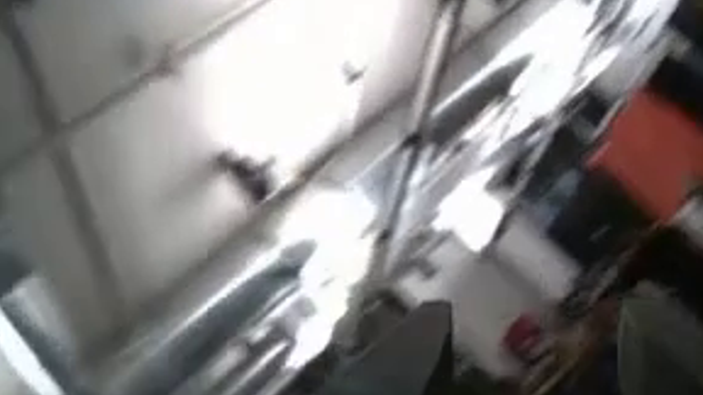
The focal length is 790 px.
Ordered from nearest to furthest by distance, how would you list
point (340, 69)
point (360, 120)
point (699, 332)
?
point (699, 332), point (340, 69), point (360, 120)

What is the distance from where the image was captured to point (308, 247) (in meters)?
4.846

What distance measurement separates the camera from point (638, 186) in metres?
4.902

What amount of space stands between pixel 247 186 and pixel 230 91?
2.377 ft

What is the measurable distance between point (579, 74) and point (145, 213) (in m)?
2.852

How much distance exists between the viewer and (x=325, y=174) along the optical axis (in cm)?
453.4

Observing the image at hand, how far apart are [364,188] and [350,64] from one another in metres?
1.056

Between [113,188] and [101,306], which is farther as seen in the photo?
[101,306]

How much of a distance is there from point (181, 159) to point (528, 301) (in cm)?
255.3

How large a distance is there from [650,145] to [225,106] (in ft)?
8.872

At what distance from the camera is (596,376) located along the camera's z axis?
496.1 cm

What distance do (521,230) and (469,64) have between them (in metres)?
1.294

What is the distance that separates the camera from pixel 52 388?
4072 mm

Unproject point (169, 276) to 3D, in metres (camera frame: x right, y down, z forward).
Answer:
(-0.933, 0.415, 4.346)

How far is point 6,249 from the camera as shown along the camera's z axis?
9.088ft

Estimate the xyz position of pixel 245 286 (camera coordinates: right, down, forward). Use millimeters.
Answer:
(-585, 507, 4664)

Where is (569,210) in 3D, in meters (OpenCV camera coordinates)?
(1.448, 0.089, 5.122)

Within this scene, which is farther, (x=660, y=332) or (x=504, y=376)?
(x=504, y=376)

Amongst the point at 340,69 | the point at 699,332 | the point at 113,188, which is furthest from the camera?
the point at 340,69

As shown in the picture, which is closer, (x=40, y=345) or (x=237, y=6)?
(x=237, y=6)

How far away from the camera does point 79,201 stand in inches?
136.33

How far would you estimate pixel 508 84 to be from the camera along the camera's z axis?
15.837 feet

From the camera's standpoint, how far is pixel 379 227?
16.852 ft
